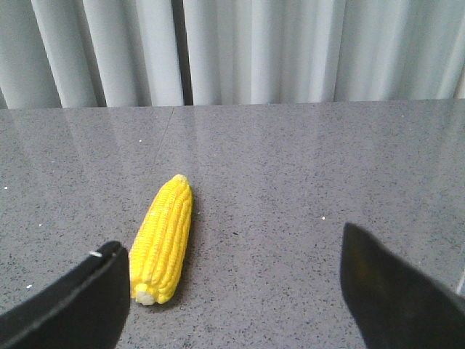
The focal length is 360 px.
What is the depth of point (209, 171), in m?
0.515
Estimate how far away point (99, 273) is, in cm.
9.2
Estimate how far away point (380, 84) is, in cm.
69.4
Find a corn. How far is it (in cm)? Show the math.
Pixel: (157, 252)
Opposite edges: (137, 234), (186, 244)
Span in the image = √((186 − 137)² + (244 − 234)²) = 50 px
Real span ≈ 4.9 cm
Depth = focal length × real span ÷ span in the image = 360 × 4.9 ÷ 50 = 35.3 cm
